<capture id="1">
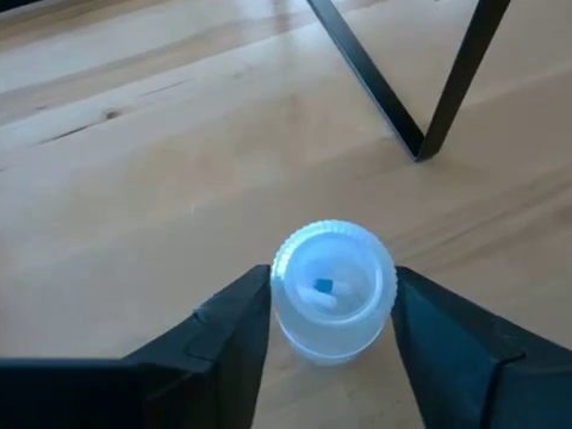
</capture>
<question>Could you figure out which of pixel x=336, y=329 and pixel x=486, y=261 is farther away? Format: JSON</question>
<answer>{"estimate": "pixel x=486, y=261"}</answer>
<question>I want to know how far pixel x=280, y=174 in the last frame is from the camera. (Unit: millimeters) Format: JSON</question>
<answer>{"estimate_mm": 175}</answer>
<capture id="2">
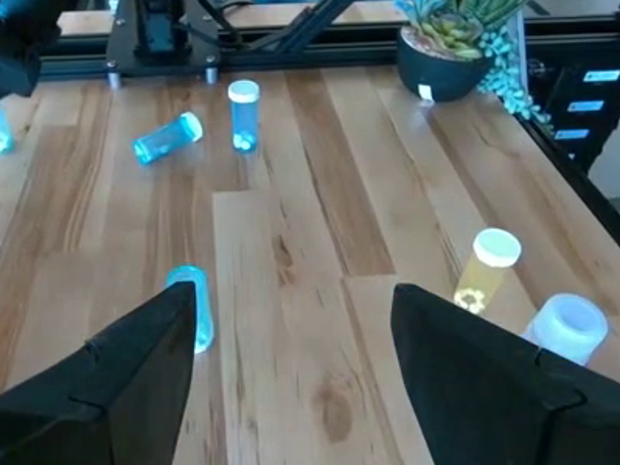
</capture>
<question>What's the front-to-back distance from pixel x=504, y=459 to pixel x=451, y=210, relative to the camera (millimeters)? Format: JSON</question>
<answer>{"estimate_mm": 358}</answer>
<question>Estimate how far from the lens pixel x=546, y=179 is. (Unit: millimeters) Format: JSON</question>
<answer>{"estimate_mm": 466}</answer>
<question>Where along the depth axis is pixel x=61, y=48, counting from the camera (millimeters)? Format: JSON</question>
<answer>{"estimate_mm": 544}</answer>
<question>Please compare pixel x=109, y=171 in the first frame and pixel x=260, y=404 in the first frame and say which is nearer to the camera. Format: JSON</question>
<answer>{"estimate": "pixel x=260, y=404 in the first frame"}</answer>
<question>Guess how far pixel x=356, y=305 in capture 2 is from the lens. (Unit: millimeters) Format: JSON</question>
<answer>{"estimate_mm": 354}</answer>
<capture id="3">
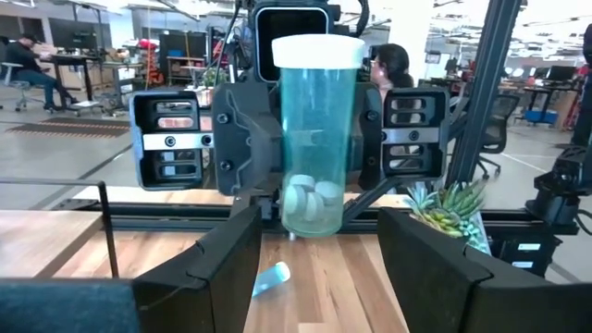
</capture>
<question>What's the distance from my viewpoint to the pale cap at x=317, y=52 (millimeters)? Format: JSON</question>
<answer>{"estimate_mm": 84}</answer>
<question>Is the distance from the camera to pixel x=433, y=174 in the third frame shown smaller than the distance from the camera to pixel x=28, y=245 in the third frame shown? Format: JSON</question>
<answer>{"estimate": true}</answer>
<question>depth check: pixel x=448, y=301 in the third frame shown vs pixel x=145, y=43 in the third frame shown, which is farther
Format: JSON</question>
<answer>{"estimate": "pixel x=145, y=43 in the third frame shown"}</answer>
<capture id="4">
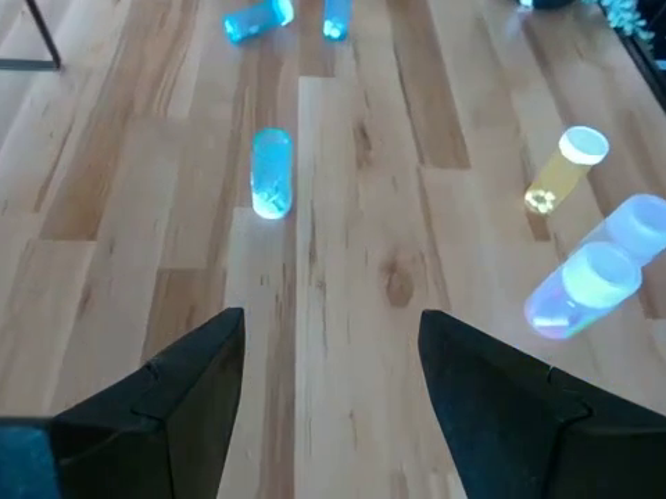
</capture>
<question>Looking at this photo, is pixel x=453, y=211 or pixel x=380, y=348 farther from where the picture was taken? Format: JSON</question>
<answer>{"estimate": "pixel x=453, y=211"}</answer>
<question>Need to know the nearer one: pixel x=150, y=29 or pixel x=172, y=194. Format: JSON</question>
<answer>{"estimate": "pixel x=172, y=194"}</answer>
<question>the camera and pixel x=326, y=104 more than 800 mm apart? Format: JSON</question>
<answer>{"estimate": false}</answer>
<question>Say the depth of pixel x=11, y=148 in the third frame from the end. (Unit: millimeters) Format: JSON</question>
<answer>{"estimate_mm": 442}</answer>
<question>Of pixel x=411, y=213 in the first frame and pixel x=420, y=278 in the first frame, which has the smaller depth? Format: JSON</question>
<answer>{"estimate": "pixel x=420, y=278 in the first frame"}</answer>
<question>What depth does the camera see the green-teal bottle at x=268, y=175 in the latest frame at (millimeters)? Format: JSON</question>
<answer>{"estimate_mm": 273}</answer>
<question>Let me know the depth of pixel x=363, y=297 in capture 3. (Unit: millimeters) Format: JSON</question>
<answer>{"estimate_mm": 410}</answer>
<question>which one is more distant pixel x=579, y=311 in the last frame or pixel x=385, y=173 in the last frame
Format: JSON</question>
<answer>{"estimate": "pixel x=385, y=173 in the last frame"}</answer>
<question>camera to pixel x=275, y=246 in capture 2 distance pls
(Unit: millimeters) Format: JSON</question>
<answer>{"estimate_mm": 386}</answer>
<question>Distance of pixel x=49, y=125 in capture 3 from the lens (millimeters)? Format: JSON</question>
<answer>{"estimate_mm": 4240}</answer>
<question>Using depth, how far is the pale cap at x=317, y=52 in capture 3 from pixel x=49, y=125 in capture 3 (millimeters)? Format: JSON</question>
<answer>{"estimate_mm": 5504}</answer>
